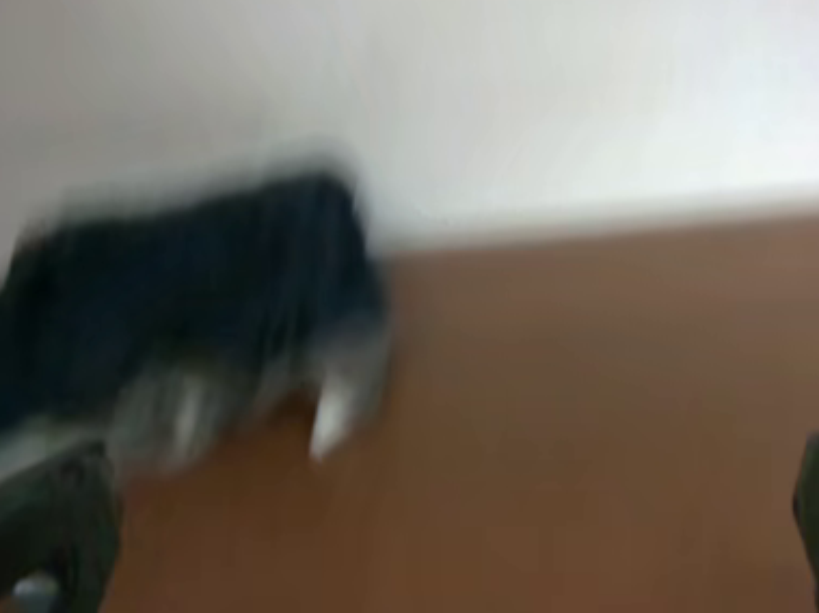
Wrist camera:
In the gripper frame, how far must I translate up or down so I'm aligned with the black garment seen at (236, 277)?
Down: 156 mm
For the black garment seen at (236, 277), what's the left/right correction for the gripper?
Left: 146 mm
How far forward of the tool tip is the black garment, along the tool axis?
Roughly 320 mm
